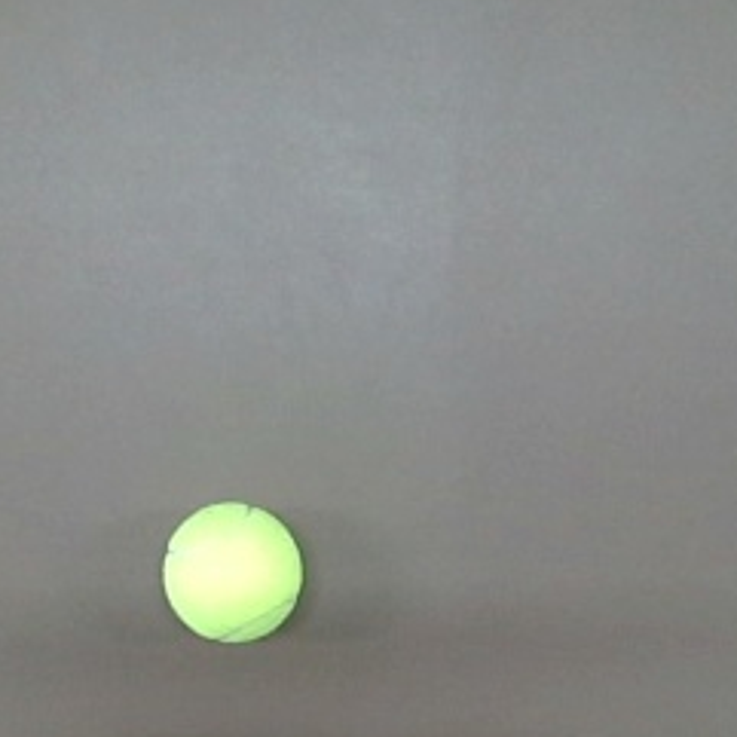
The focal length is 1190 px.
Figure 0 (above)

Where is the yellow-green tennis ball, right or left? Left
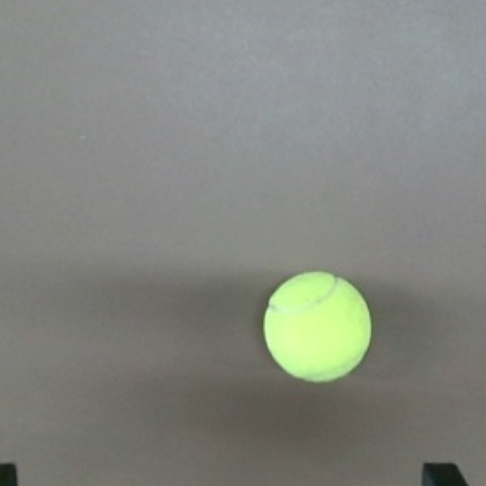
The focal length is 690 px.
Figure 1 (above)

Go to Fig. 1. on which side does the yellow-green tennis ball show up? Right
